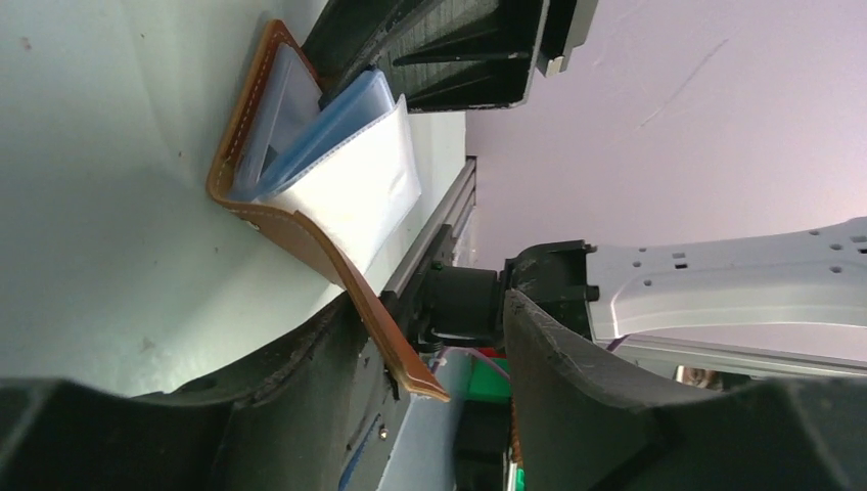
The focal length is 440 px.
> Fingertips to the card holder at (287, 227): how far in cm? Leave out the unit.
5.6
